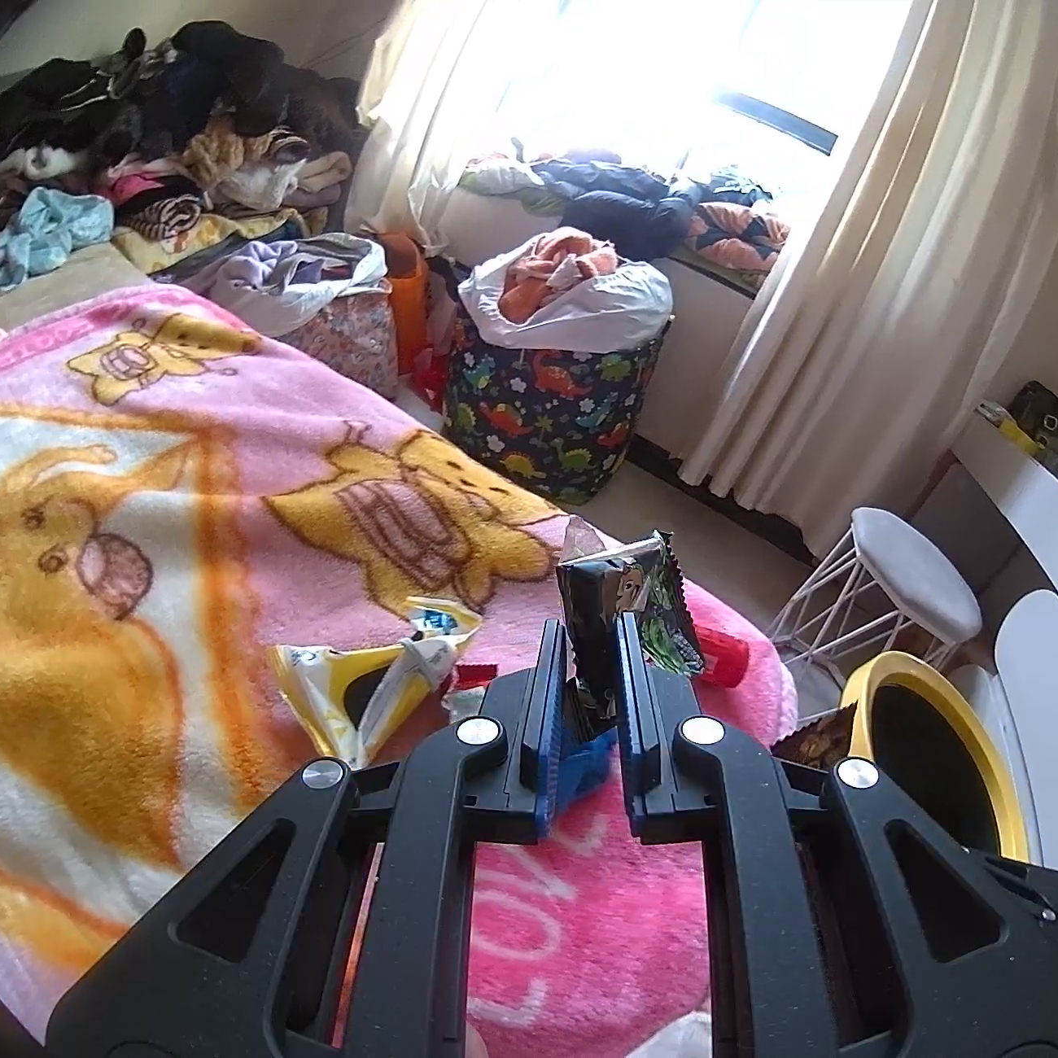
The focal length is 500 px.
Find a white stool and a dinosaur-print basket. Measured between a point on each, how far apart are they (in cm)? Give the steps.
White stool: pixel (884, 553), depth ≈ 77.8 cm
Dinosaur-print basket: pixel (544, 417), depth ≈ 115.4 cm
Difference in the image plane ≈ 69.3 cm
Depth difference = 115.4 - 77.8 = 37.6 cm
Straight-line distance = √(difference in the image plane² + depth difference²) = √(69.3² + 37.6²) = 78.8 cm
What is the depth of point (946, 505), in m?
1.21
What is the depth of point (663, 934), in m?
0.17
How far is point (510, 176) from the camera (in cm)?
134.4
